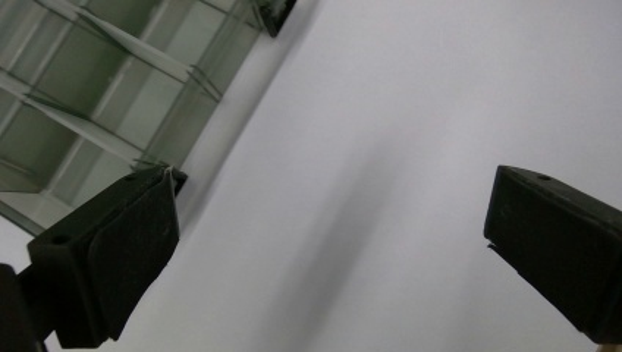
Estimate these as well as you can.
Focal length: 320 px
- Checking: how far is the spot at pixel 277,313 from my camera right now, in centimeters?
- 16.9 cm
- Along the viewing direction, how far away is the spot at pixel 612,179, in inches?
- 6.6 in
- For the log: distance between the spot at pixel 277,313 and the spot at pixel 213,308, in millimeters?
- 35 mm
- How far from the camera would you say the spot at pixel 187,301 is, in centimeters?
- 17.2 cm
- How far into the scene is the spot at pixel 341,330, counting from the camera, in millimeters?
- 167 mm
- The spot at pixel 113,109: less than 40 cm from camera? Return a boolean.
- true
